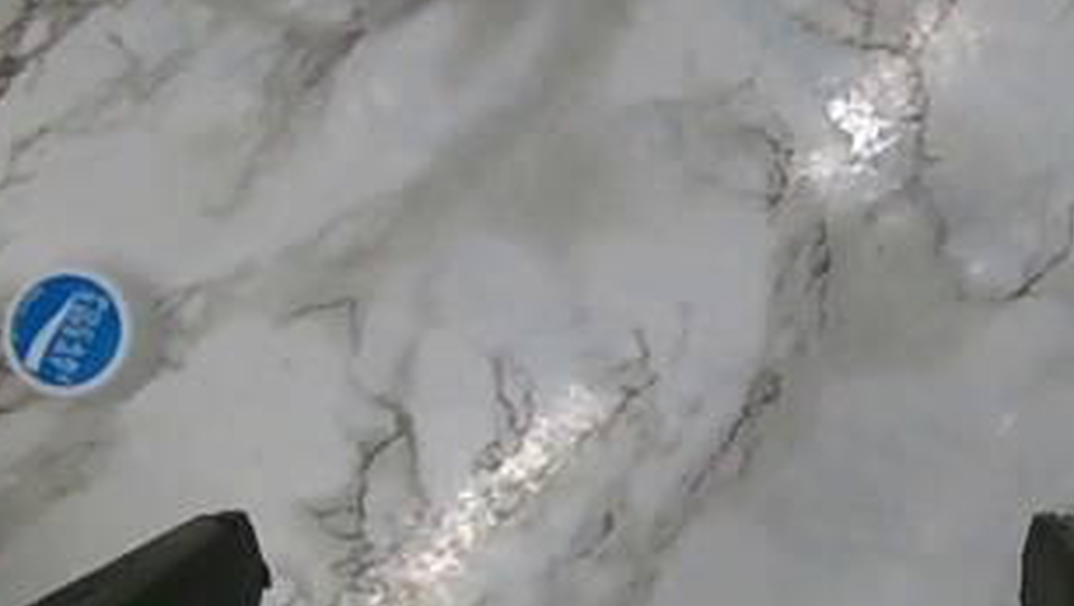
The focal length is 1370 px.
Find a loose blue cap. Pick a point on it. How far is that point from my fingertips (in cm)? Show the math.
Where the fingertips would meet: pixel (632, 547), depth ≈ 14.9 cm
Loose blue cap: pixel (68, 327), depth ≈ 29.2 cm
Forward = object depth − fingertip depth = 29.2 − 14.9 = 14.3 cm
Right of the fingertips ≈ -12.7 cm
Down from the fingertips ≈ -2.9 cm
Total distance = √(forward² + right² + down²) = √(14.3² + (-12.7)² + (-2.9)²) = 19.3 cm
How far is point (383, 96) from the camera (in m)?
0.310
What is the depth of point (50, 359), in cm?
29.1
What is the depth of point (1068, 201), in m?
0.303
